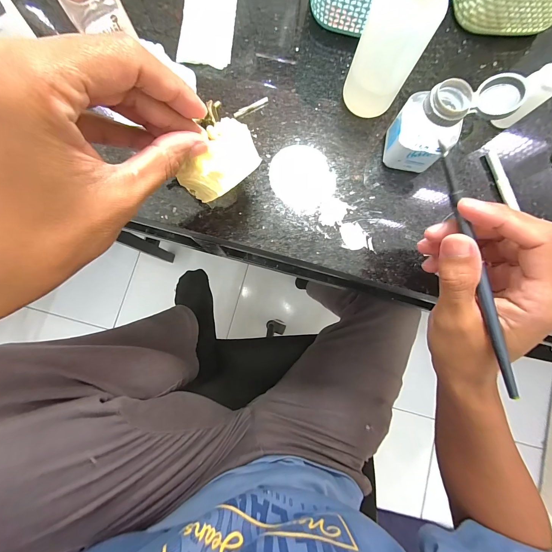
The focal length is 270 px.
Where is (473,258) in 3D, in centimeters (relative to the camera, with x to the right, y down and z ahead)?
(11.5, -1.0, 15.2)

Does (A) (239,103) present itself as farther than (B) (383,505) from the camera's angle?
No

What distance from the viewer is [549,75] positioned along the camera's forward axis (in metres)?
0.199

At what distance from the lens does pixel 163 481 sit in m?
0.296

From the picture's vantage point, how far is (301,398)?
476 mm

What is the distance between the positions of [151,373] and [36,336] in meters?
0.981

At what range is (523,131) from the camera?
0.246 meters

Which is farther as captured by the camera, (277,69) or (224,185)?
(277,69)

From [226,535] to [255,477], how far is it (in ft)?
0.339

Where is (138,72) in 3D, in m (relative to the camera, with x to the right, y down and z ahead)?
(-0.055, -0.082, 0.105)

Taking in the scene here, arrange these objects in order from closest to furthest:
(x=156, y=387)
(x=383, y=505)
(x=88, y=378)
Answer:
(x=88, y=378) → (x=156, y=387) → (x=383, y=505)

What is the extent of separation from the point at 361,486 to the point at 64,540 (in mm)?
410

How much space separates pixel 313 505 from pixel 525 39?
0.551 metres

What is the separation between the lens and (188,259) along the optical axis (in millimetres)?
992

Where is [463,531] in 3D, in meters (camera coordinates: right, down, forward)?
(0.186, 0.252, 0.271)

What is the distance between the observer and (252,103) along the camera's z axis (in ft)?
0.800

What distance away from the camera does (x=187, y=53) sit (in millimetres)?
245

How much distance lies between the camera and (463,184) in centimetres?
24.3

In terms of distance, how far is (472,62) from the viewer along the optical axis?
254 mm

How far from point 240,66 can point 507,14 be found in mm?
246

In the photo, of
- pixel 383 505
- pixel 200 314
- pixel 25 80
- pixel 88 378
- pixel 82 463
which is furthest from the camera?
pixel 383 505

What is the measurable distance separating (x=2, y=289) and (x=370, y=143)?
0.904 ft

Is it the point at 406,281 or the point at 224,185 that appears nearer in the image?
the point at 224,185
